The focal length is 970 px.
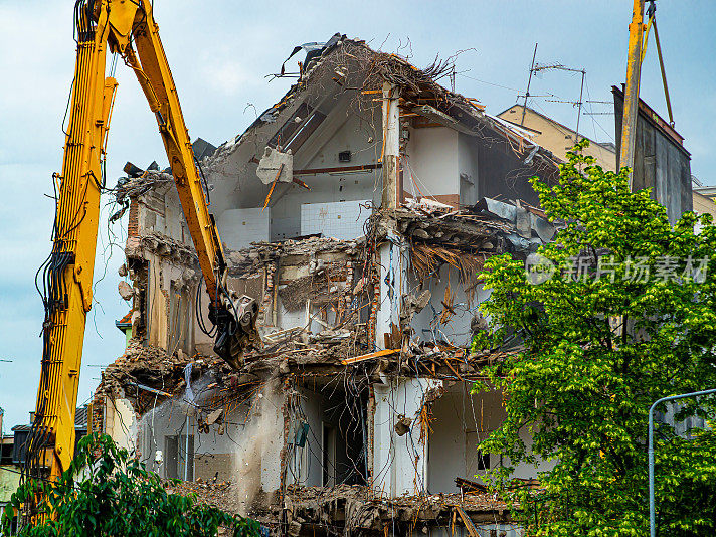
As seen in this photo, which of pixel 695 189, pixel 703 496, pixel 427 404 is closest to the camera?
pixel 703 496

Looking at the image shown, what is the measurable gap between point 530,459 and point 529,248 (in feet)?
37.3

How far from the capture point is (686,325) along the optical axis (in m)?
16.8

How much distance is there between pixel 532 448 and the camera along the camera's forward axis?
57.9 feet

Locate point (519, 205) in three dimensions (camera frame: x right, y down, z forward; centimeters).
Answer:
(484, -189, 2919)

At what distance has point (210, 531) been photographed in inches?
580

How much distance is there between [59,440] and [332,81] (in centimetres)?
1991

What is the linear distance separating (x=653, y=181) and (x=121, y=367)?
14.8 meters

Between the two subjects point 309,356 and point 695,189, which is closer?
point 309,356

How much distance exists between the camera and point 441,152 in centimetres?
3018

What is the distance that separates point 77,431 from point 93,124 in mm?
27288

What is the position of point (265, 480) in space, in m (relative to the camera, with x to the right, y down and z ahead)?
(-2.49, 5.73, 26.25)

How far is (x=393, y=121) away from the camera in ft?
93.5

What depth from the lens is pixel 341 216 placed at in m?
30.4

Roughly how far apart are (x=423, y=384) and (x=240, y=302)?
25.1 feet

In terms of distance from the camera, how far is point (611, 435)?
16492 millimetres

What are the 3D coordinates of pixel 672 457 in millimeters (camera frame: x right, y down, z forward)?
(5222, 3134, 16191)

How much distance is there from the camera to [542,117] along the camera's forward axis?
42.5 metres

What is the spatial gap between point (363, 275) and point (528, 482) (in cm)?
747

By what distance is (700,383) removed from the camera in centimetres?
1687

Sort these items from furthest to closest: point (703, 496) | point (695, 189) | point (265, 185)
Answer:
point (695, 189), point (265, 185), point (703, 496)

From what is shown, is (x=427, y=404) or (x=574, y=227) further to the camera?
(x=427, y=404)
